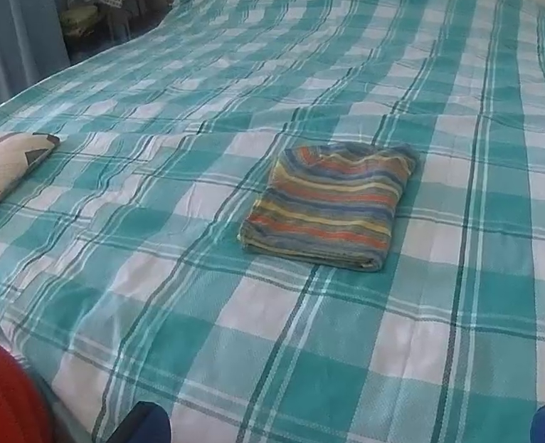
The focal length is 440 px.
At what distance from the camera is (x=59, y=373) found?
0.46 m

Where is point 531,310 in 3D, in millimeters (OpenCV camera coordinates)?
(293, 97, 429)

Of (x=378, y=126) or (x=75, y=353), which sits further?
(x=378, y=126)

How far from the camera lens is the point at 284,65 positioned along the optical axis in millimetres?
1172

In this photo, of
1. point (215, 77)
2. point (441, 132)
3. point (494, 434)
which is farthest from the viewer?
point (215, 77)

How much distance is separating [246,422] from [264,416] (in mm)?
19

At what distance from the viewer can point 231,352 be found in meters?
0.44

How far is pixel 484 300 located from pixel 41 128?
1097mm

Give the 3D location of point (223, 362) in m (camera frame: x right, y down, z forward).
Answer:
(-0.054, 0.143, 0.435)

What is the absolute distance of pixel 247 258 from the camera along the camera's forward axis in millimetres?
558

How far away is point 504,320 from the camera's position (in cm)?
42.7

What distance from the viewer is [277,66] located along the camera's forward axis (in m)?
1.17

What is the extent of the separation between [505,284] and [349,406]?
0.810 feet

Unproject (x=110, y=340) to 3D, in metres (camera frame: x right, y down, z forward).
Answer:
(-0.196, 0.133, 0.482)

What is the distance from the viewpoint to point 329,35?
4.604ft

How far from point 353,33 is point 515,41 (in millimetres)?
560

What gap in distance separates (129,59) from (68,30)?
1.05m

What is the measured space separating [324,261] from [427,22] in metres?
1.22

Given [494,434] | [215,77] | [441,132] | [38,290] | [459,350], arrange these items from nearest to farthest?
[494,434]
[459,350]
[38,290]
[441,132]
[215,77]

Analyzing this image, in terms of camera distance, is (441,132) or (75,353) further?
(441,132)

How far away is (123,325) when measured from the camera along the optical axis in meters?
0.49

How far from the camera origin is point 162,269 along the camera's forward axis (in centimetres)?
56.4

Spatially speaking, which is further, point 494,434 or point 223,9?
point 223,9
